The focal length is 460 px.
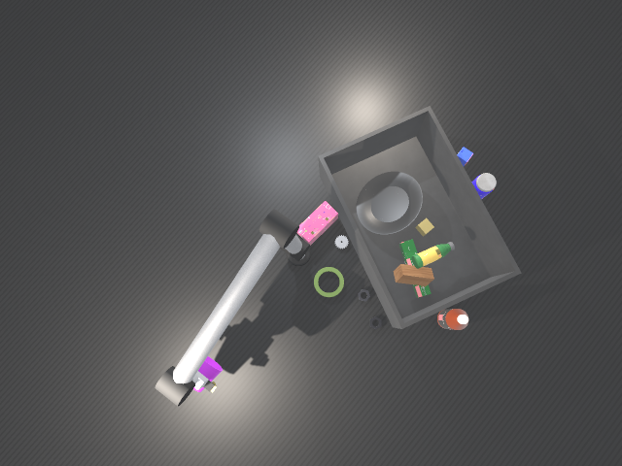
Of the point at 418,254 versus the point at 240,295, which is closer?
the point at 240,295

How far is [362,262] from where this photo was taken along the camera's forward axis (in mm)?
1627

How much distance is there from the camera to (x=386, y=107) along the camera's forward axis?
1.75 metres

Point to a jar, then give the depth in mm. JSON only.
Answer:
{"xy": [484, 183], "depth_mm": 1528}

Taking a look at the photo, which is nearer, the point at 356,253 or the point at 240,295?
the point at 240,295

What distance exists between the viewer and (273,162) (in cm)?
172.9

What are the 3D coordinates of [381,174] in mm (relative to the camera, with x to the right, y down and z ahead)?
(252, -210, 1662)

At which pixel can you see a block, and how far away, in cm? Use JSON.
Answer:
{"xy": [413, 275], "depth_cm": 150.3}

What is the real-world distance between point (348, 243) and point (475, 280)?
0.46 metres

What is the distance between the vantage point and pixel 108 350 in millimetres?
1631

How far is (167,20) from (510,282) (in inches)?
64.67

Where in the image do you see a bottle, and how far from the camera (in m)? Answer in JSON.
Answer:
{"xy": [453, 318], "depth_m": 1.440}

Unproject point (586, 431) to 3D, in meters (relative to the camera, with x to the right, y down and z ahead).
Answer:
(0.901, 0.650, 1.519)

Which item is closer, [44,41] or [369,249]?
[369,249]

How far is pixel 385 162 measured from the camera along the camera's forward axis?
5.601 feet

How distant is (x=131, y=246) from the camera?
1.70 m

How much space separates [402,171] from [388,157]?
0.07m

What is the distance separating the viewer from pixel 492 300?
160.6cm

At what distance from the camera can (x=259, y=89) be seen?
5.850ft

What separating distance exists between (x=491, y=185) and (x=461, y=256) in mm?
270
